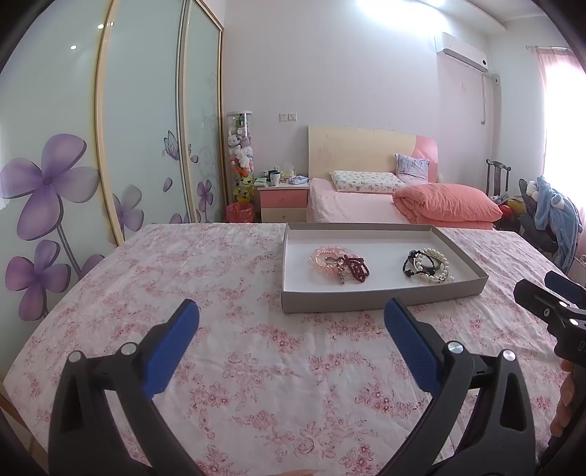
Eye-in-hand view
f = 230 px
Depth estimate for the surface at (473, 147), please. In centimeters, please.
203.1 cm
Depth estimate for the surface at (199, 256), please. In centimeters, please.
39.0 cm
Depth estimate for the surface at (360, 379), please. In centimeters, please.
18.2 cm
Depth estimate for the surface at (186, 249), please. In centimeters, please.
41.5 cm
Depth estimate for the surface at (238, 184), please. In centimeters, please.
213.1 cm
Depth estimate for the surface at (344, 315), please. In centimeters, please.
26.4 cm
